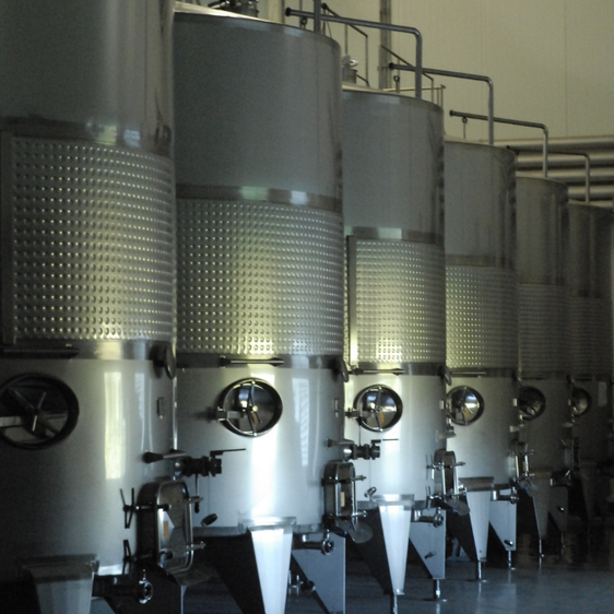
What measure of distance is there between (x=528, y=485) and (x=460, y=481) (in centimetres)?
121

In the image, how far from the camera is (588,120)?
1831 centimetres

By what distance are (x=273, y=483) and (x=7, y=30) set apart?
10.2ft

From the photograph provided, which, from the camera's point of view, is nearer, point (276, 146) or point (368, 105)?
point (276, 146)

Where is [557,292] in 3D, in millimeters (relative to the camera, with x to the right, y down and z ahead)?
(2678, -158, 14389)

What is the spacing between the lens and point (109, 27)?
6.04m

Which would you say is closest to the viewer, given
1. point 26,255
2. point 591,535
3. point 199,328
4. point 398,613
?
point 26,255

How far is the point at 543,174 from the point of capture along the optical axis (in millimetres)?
15629

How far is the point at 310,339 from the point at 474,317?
4.27 meters

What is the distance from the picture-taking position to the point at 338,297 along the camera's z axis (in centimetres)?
826

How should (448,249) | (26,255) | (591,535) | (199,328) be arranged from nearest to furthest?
1. (26,255)
2. (199,328)
3. (448,249)
4. (591,535)

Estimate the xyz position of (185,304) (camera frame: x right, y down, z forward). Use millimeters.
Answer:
(-684, -15, 7529)

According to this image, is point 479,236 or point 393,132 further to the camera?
point 479,236

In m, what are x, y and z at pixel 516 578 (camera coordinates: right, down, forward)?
(1.78, 2.31, 11.44)

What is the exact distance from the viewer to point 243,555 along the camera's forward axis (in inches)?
297

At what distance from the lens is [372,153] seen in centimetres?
972

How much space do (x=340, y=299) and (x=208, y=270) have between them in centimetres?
109

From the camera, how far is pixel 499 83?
60.6 feet

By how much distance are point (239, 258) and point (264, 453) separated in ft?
3.68

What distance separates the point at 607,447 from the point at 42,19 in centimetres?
1181

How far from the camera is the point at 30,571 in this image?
564 centimetres

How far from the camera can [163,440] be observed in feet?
21.0

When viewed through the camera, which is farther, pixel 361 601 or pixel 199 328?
pixel 361 601
